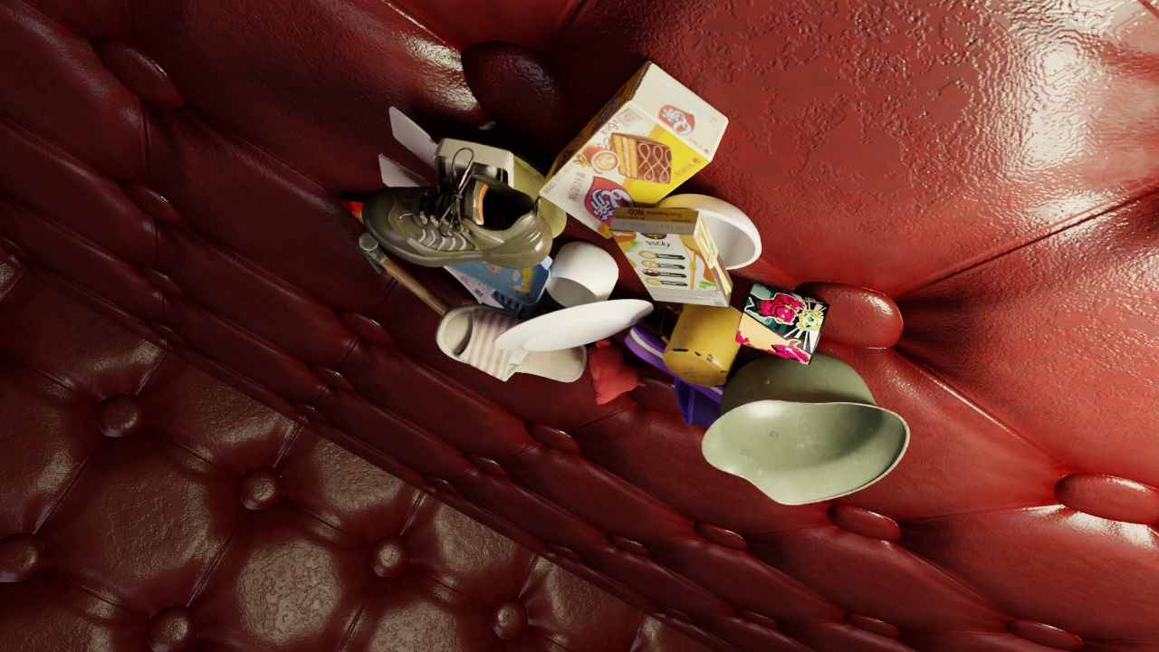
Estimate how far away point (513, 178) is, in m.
1.081
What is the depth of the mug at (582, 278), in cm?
119.7
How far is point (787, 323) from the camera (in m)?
1.044
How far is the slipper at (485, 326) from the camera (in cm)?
139.6
